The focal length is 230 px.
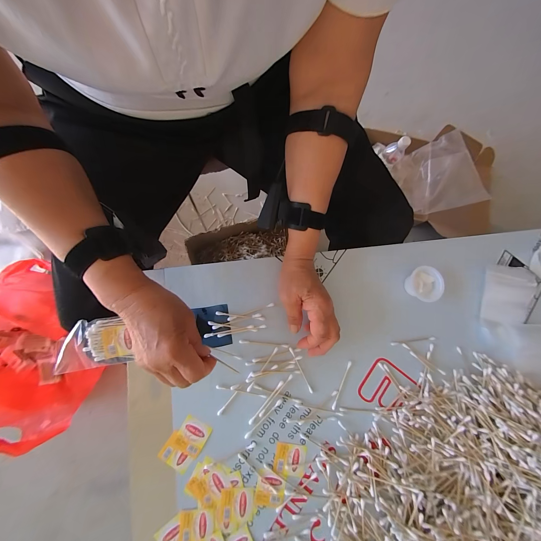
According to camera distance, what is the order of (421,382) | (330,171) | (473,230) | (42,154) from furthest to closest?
(473,230) > (421,382) > (330,171) > (42,154)

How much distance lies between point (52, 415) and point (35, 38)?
0.793 metres

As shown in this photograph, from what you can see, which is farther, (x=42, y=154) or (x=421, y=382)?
(x=421, y=382)

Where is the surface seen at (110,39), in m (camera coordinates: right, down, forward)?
(-0.104, -0.150, 0.149)

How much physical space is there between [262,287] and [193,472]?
0.267 meters

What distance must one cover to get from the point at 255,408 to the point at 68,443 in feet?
2.363

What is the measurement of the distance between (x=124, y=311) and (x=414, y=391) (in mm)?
405

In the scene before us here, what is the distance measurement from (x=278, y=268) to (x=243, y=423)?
231 mm

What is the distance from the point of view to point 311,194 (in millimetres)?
289

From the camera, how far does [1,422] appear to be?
0.541m

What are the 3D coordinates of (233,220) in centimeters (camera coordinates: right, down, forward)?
(-13.4, -17.9, 82.8)

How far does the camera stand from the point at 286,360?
0.337 meters

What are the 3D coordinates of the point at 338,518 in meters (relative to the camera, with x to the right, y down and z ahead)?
(0.092, 0.333, 0.310)

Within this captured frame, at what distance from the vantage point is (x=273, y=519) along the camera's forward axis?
1.015ft

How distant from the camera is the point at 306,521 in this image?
0.311m

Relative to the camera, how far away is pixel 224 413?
0.322m

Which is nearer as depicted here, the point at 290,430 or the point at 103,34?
the point at 103,34

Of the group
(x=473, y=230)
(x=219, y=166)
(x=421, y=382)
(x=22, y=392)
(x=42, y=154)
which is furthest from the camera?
(x=473, y=230)

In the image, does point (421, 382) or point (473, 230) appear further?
point (473, 230)

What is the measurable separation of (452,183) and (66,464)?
1.475 meters

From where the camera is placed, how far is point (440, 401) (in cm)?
33.7

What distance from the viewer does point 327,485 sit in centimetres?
31.6

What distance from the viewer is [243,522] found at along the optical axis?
0.305 m
